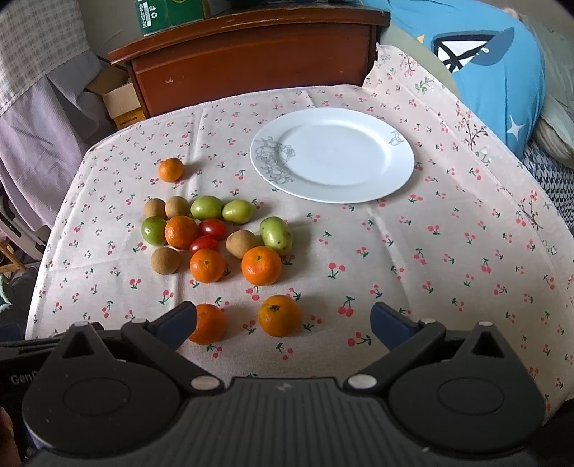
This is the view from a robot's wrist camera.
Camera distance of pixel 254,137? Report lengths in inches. 14.2
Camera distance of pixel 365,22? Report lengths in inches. 12.9
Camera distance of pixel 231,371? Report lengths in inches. 7.1
